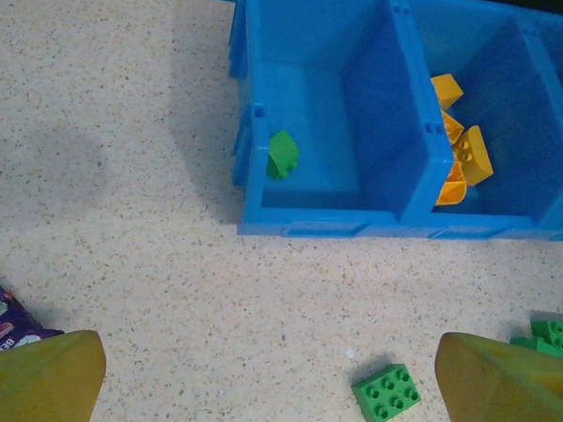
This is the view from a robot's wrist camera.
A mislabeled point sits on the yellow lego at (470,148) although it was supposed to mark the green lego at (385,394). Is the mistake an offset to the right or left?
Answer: Right
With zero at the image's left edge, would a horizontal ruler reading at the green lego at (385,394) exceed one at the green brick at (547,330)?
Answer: No
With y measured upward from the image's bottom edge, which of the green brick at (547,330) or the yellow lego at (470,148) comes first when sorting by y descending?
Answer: The yellow lego
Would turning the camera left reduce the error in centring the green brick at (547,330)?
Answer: No
